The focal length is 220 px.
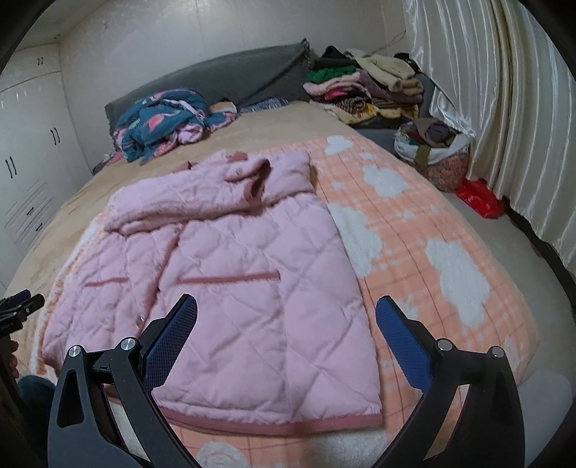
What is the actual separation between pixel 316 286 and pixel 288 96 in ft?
6.316

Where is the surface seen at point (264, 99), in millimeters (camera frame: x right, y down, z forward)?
(-200, -1208, 1659)

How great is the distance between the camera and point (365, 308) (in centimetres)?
21.7

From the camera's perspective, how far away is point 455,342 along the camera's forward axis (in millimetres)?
178

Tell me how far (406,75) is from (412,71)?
132mm

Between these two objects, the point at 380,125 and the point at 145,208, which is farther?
the point at 380,125

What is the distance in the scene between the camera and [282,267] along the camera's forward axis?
0.259m

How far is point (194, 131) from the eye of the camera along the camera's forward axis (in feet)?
3.369

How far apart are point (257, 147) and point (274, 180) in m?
0.438

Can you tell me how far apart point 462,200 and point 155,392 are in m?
1.633

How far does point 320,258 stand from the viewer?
0.259 metres

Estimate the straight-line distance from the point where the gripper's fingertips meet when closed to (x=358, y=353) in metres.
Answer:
0.099

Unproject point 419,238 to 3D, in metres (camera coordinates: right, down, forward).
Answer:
(0.203, 0.002, 0.298)

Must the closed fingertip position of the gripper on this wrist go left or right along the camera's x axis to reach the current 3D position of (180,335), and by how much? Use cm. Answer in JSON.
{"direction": "left", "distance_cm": 5.1}

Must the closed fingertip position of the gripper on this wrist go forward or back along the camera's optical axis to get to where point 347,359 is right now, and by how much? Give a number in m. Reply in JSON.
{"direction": "forward", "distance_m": 0.038}

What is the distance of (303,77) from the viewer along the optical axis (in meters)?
1.575

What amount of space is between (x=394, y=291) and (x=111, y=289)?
41.5cm

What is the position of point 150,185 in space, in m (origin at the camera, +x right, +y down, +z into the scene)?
(-0.328, -0.125, 0.447)

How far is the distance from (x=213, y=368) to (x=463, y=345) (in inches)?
10.81

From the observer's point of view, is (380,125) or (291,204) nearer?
(291,204)

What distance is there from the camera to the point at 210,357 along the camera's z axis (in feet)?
0.601

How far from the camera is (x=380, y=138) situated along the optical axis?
1370 mm

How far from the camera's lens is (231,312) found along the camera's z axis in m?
0.221

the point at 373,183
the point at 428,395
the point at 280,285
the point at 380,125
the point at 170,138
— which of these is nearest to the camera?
the point at 428,395

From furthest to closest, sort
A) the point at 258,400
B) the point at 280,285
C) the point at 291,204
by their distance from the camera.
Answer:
the point at 291,204 → the point at 280,285 → the point at 258,400

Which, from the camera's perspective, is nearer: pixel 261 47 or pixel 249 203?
pixel 249 203

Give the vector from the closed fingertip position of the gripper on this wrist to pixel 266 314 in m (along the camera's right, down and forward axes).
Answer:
(-0.023, 0.042, 0.086)
